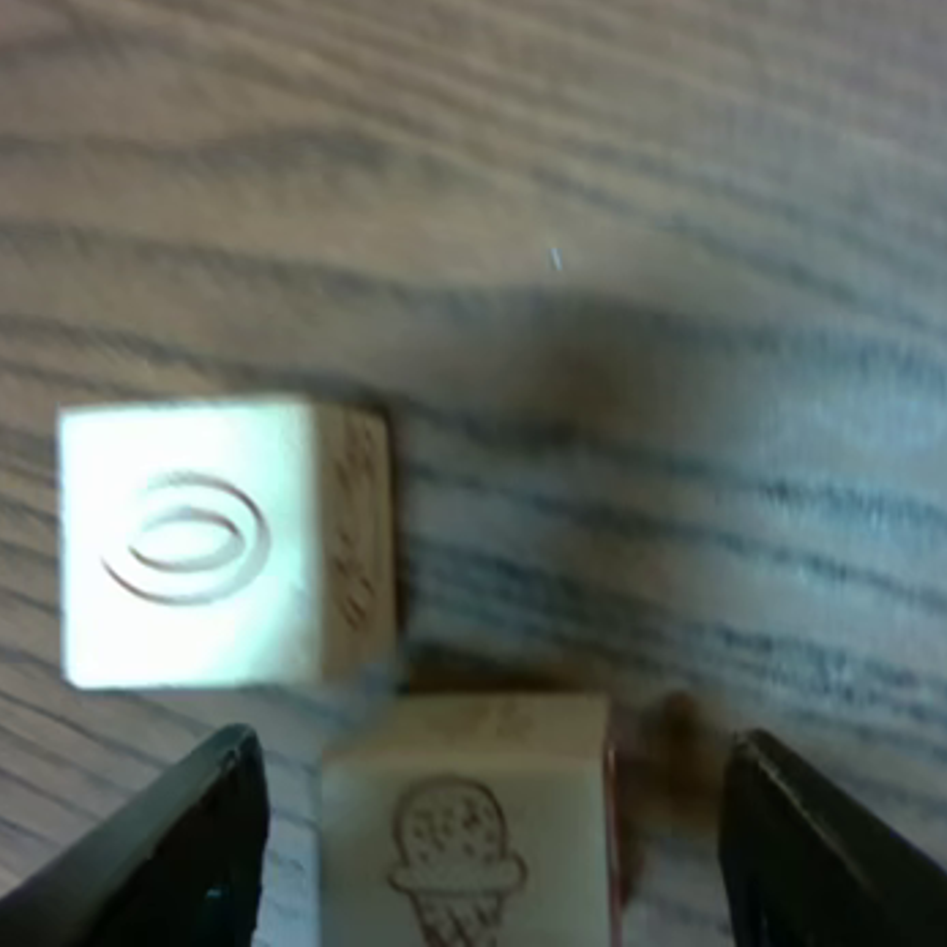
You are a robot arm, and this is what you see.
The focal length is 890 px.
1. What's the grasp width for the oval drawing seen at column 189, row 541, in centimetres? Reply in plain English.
Measured across, the oval drawing seen at column 189, row 541 comes to 1.6cm.
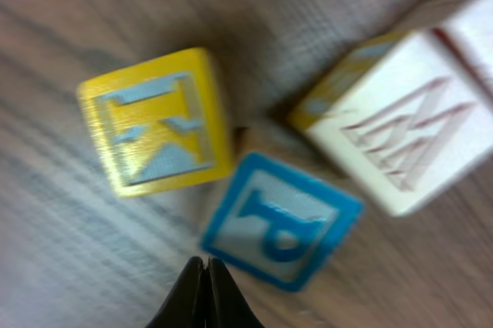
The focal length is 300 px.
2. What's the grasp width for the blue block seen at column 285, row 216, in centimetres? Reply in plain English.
Measured across, the blue block seen at column 285, row 216 comes to 2.9cm.
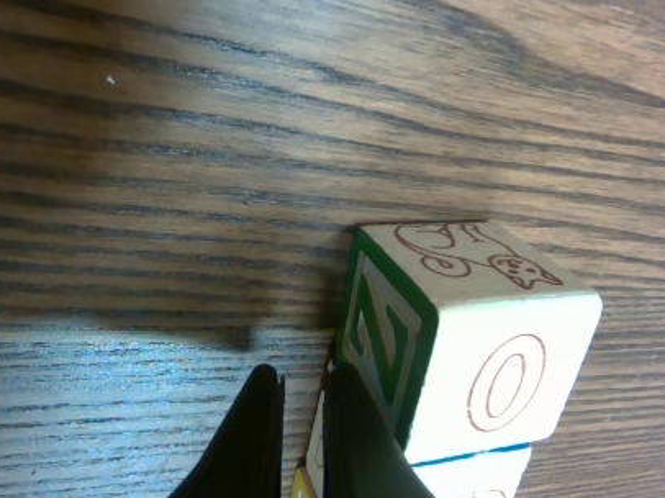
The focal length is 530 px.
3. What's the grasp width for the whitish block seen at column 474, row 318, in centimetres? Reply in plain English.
Measured across, the whitish block seen at column 474, row 318 comes to 4.4cm.
